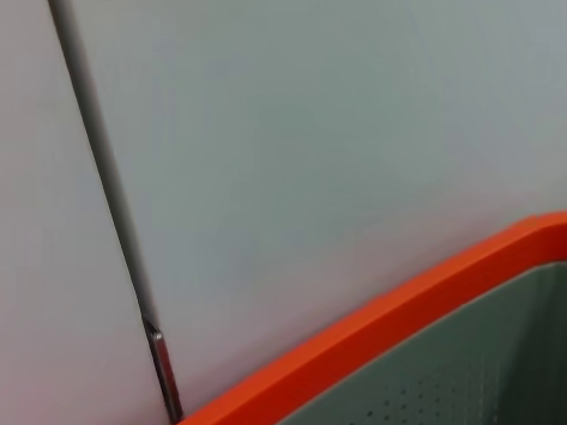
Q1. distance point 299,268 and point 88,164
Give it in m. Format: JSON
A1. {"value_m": 0.104}

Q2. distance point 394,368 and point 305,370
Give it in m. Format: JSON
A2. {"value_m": 0.053}

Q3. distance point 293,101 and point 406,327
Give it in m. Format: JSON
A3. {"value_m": 0.113}

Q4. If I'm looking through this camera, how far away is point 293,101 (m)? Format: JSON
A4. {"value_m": 0.257}

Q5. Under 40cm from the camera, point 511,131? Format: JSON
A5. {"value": true}

